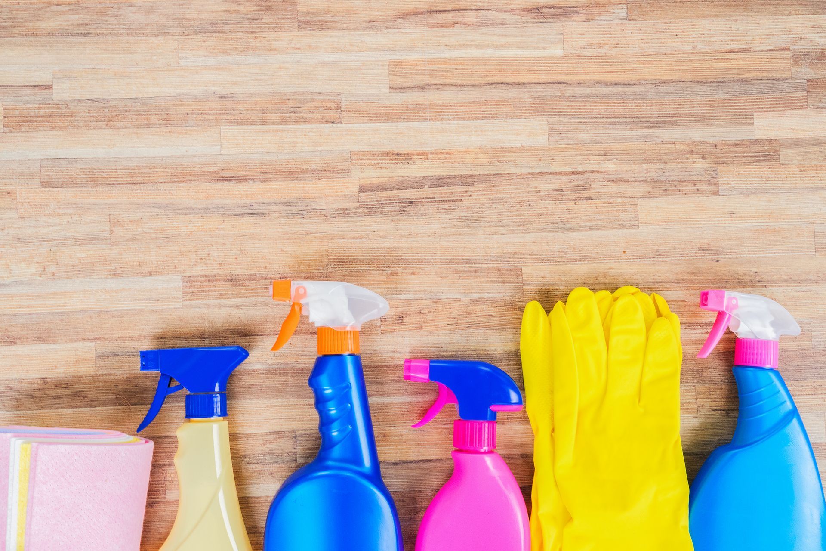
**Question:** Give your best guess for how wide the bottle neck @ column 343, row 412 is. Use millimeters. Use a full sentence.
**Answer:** The true width of the bottle neck @ column 343, row 412 is 46 mm.

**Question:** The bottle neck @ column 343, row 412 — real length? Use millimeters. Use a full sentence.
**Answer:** Taking its longest dimension, the bottle neck @ column 343, row 412 measures about 102 mm.

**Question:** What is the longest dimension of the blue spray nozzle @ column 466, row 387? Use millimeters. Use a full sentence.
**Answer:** Tip to tip, the blue spray nozzle @ column 466, row 387 measures about 108 mm.

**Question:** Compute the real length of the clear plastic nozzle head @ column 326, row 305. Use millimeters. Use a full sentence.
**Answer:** The longest side of the clear plastic nozzle head @ column 326, row 305 is approximately 103 mm.

